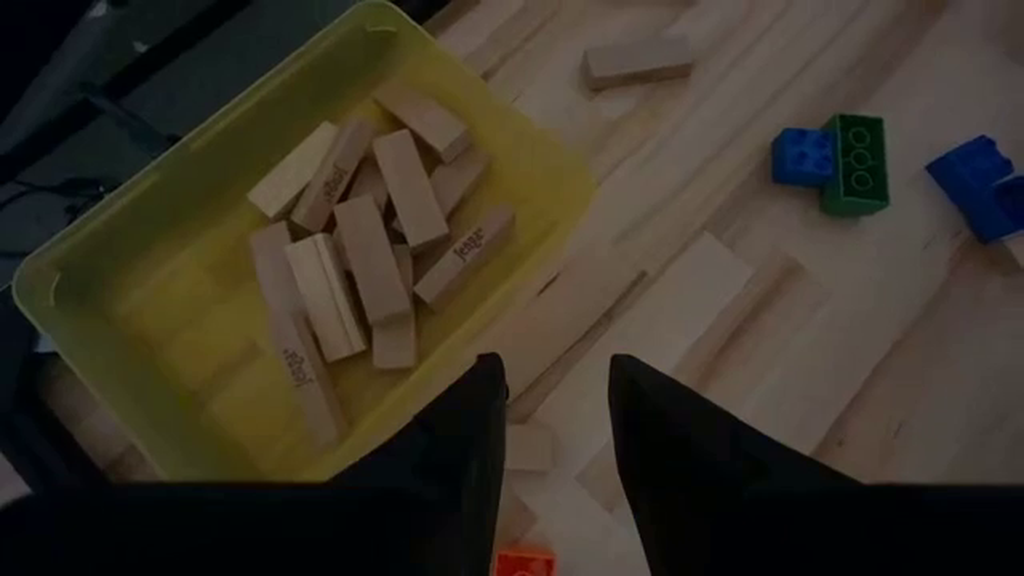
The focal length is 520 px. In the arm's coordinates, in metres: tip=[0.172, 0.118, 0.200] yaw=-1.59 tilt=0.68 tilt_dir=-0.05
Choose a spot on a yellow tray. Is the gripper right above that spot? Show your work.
Yellow tray: at (210, 322)
Where the gripper would land: (524, 437)
Gap right in the image ≈ -0.194 m
Gap up in the image ≈ 0.067 m
Image right, in the arm's axes = (cos(yaw), sin(yaw)) = (cos(-1.59), sin(-1.59)) = (-0.019, -1.000)
Image up, in the arm's axes = (-sin(yaw), cos(yaw)) = (1.000, -0.019)
Move = gap right * image right + gap up * image up = -0.194 * (-0.019, -1.000) + 0.067 * (1.000, -0.019) = (0.071, 0.193) m
Goal = tip + move = (0.172, 0.118) + (0.071, 0.193) = (0.243, 0.311) m
Distance to move = sqrt(0.071^2 + 0.193^2) = 0.206 m
Lined up (within 0.02 m)? 0.206 >= 0.02, so no
